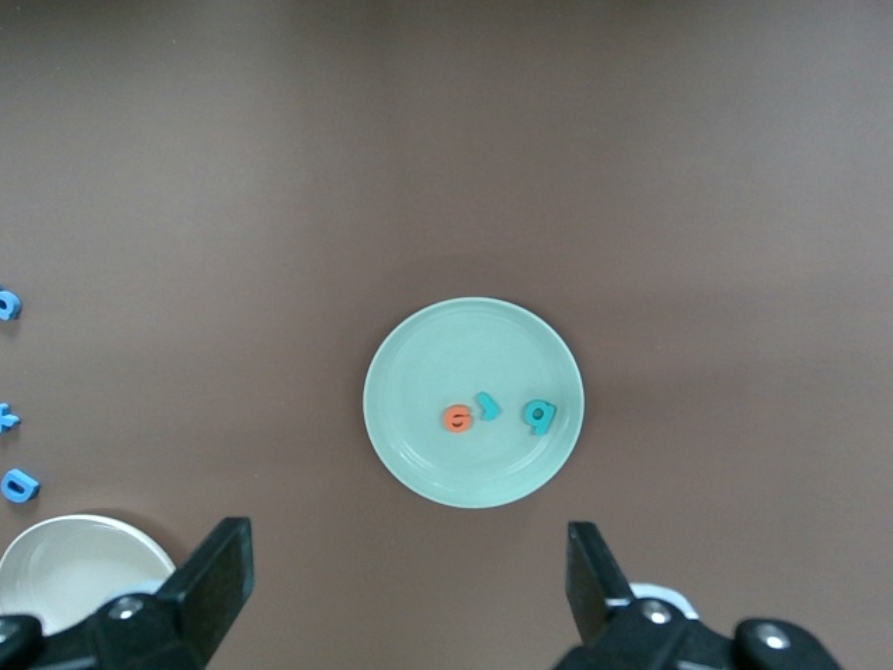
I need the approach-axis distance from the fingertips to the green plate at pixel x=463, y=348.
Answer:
Around 34 cm
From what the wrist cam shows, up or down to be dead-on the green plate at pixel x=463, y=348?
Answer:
Up
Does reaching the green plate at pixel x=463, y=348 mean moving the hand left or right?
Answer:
Right
